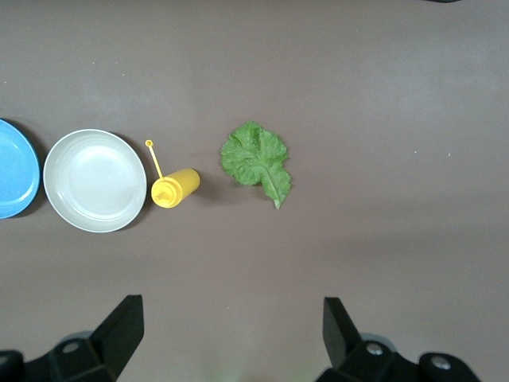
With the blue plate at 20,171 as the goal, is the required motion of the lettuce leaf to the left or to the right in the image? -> left
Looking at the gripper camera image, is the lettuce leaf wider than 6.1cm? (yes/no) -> yes
